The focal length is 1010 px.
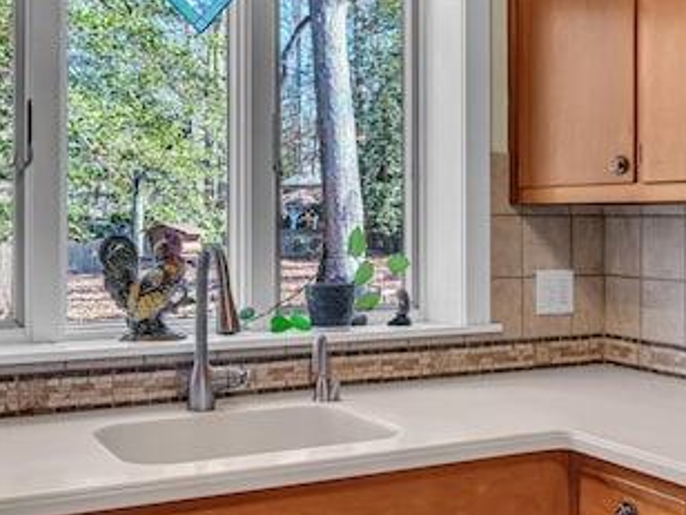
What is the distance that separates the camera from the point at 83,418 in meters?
2.18

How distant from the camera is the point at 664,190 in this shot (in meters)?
2.15

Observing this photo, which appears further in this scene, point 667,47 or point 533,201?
point 533,201

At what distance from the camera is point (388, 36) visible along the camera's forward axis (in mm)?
2783

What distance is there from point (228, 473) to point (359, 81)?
1354 millimetres

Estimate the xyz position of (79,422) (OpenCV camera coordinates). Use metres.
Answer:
(-0.54, 0.34, 2.13)

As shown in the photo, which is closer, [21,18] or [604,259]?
[21,18]

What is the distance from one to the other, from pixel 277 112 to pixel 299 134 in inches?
3.5

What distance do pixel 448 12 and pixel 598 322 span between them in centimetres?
96

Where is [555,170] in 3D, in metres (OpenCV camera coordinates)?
(0.54, -0.22, 2.51)

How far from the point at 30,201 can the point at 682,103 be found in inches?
57.5

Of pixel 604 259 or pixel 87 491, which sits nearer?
pixel 87 491

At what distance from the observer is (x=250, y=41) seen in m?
2.57

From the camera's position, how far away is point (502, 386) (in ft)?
8.12

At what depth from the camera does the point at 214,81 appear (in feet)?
8.41

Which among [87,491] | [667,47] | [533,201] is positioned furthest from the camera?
[533,201]

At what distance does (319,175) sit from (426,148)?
319 mm

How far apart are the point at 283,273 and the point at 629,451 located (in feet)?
3.66

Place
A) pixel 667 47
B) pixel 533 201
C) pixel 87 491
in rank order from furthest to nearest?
pixel 533 201
pixel 667 47
pixel 87 491

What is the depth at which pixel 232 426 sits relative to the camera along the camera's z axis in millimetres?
2252

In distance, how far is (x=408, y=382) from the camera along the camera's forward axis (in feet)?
8.40

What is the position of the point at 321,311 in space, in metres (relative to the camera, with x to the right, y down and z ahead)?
(-0.05, 0.13, 2.58)

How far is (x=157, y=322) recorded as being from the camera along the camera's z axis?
2.38 metres
